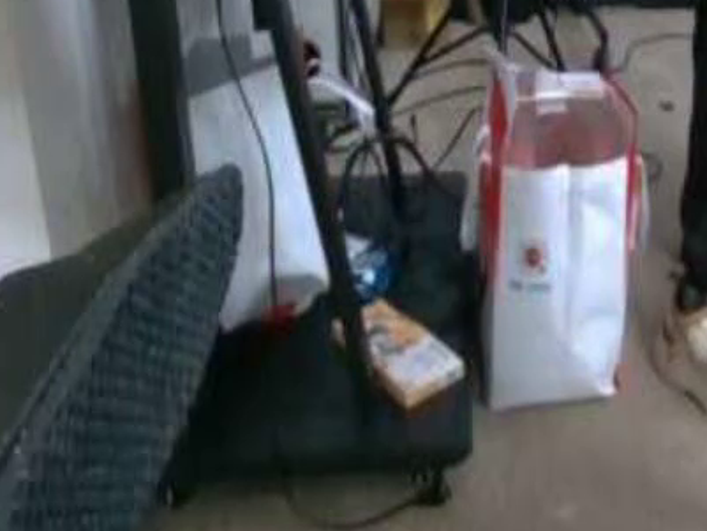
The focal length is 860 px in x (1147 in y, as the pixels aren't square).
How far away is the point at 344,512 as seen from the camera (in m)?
1.09

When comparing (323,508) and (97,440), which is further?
(323,508)

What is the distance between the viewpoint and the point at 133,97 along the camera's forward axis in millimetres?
1120

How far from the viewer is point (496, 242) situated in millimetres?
1116

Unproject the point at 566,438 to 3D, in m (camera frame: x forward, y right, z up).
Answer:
(1.148, 0.290, -0.177)

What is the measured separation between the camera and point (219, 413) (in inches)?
44.65

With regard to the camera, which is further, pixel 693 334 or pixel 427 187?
pixel 427 187

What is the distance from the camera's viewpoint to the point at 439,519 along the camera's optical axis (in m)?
1.07

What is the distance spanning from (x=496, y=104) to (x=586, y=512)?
0.46 m

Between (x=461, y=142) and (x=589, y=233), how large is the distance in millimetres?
822

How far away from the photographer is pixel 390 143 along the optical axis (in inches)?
55.33

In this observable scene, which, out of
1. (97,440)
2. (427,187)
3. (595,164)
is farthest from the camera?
(427,187)

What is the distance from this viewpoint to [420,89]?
223.2cm

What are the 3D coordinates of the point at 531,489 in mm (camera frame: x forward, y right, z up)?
(1081, 227, -213)

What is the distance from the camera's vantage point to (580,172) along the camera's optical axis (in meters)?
1.07

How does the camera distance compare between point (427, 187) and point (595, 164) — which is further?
point (427, 187)

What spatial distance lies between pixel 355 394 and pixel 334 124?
1.792ft

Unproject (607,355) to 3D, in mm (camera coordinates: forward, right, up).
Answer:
(1180, 358, -97)

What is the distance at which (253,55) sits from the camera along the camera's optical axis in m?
1.21

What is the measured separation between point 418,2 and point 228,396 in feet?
5.20

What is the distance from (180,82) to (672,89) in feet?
5.21

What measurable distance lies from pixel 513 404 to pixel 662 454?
8.39 inches

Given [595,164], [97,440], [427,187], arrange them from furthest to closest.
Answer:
1. [427,187]
2. [595,164]
3. [97,440]
